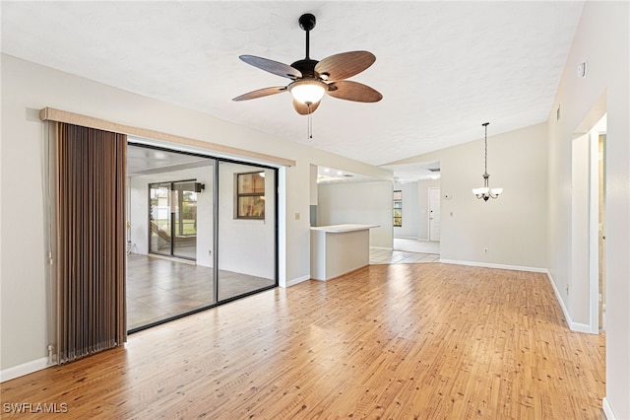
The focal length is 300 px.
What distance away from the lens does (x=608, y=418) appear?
1879mm

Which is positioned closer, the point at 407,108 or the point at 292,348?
the point at 292,348

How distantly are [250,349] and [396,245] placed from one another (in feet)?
28.4

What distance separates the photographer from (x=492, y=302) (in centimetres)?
434

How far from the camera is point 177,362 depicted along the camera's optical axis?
104 inches

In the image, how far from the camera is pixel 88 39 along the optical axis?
2248 mm

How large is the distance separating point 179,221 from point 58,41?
2.31 m

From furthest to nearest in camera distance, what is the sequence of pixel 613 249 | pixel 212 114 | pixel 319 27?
pixel 212 114
pixel 319 27
pixel 613 249

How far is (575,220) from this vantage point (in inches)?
130

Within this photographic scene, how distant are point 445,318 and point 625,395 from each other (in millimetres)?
2055

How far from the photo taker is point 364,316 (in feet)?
12.3

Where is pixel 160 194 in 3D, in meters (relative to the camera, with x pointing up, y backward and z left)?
(0.19, -3.88, 1.97)

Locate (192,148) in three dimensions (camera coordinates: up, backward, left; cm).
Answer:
(73, -360, 145)

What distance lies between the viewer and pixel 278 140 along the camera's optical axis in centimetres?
483

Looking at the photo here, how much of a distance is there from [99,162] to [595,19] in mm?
4229

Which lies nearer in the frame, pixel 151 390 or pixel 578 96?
pixel 151 390

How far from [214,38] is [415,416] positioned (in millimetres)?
3063

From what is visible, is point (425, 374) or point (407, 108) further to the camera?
point (407, 108)

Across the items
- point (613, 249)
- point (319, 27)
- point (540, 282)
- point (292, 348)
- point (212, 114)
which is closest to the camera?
point (613, 249)

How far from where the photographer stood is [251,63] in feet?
6.02

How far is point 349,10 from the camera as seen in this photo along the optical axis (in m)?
2.25

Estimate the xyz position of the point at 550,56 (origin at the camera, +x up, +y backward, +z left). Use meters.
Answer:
(1.74, -3.45, -2.68)

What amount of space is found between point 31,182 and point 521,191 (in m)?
7.82
